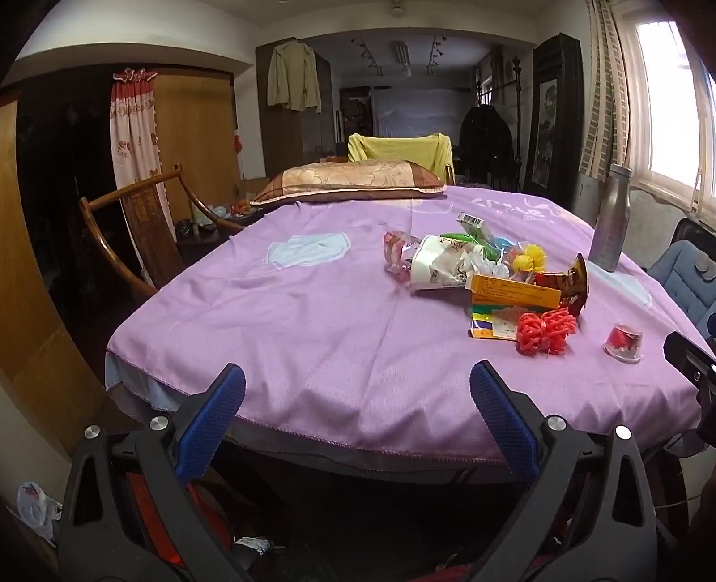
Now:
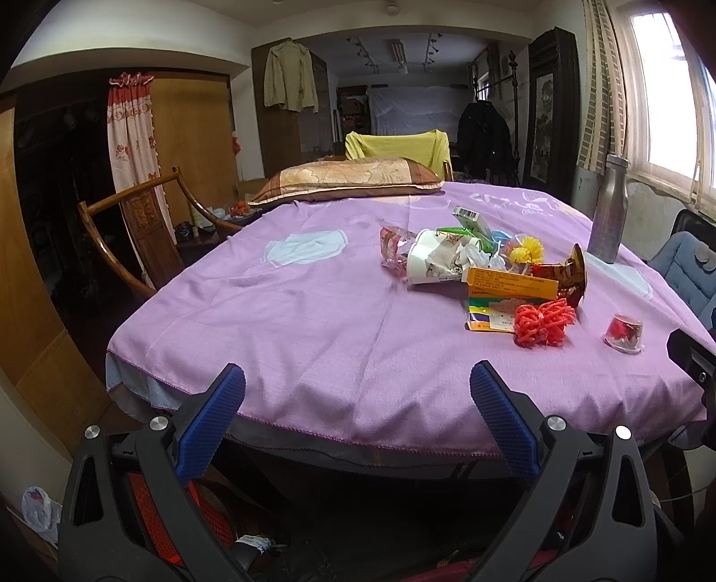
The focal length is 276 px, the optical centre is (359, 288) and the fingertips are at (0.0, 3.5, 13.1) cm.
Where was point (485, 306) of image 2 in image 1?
[488, 314]
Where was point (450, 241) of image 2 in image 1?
[454, 247]
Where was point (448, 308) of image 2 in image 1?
[452, 314]
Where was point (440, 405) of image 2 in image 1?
[444, 412]
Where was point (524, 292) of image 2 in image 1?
[527, 300]
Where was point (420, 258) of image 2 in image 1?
[424, 264]
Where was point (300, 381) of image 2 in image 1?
[304, 386]
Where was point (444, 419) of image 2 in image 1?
[447, 425]
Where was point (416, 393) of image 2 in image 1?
[420, 400]
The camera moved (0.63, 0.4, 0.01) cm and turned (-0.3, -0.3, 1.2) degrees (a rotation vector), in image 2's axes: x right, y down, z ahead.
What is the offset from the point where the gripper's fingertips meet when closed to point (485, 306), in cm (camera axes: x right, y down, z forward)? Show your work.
Same point in image 1: (488, 314)
Lens distortion: small
Corrected for the turn = (488, 314) rotated by (0.3, 0.3, -1.2) degrees = (490, 310)
Shift in x = 490 - 485 = 5 px, too small to triangulate
Depth ≈ 28.0 cm
Right of the camera ≈ 13.8 cm
Down from the camera ≈ 2.1 cm
Offset = (right, down, depth) - fingertips = (13.8, 2.1, 28.0) - (0.0, 3.5, 13.1) = (13.8, -1.4, 14.9) cm
Between the fingers? no
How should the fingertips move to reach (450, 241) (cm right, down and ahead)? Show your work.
Same point in image 1: (454, 247)
Lens distortion: small
Corrected for the turn = (454, 247) rotated by (0.3, 0.3, -1.2) degrees = (455, 243)
Shift in x = 455 - 450 = 5 px, too small to triangulate
Depth ≈ 33.5 cm
Right of the camera ≈ 11.6 cm
Down from the camera ≈ -6.0 cm
Offset = (right, down, depth) - fingertips = (11.6, -6.0, 33.5) - (0.0, 3.5, 13.1) = (11.6, -9.5, 20.4) cm
Between the fingers? no
